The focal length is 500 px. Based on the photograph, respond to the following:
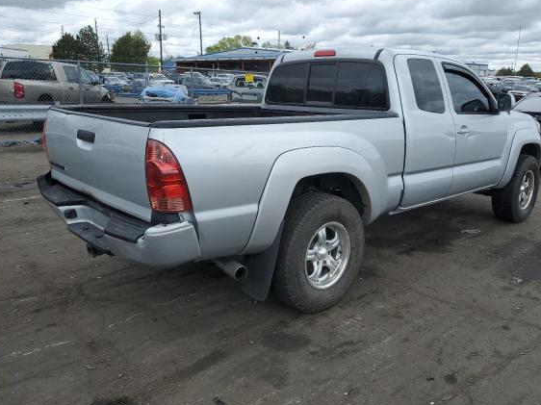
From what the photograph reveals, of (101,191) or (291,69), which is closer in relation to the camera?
(101,191)

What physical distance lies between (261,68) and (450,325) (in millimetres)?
62240

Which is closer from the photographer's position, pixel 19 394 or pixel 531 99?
pixel 19 394

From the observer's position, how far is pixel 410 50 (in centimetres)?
455

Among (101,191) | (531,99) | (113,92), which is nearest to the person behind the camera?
(101,191)

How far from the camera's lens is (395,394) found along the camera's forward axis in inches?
111

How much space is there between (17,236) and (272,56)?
55.4 meters

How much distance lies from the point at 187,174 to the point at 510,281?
3169mm

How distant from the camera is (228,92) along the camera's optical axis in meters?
19.1

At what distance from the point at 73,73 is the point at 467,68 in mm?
11692

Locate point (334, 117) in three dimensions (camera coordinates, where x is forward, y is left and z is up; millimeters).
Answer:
(3649, -467, 618)

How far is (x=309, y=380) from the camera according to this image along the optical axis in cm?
296

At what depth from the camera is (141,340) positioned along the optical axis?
3.39 meters

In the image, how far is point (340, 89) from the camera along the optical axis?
15.4 ft

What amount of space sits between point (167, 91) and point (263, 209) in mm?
14074

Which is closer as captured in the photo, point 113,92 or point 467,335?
point 467,335

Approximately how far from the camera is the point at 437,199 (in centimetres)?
480

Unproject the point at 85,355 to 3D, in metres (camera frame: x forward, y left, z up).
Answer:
(3.20, 1.16, -0.96)

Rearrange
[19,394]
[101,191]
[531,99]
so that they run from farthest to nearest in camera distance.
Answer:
[531,99], [101,191], [19,394]

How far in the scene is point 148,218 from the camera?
9.70 feet

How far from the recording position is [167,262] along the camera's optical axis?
291 cm

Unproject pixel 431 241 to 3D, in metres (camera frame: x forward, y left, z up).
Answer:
(5.48, -1.76, -0.43)

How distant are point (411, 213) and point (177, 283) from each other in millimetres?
3560
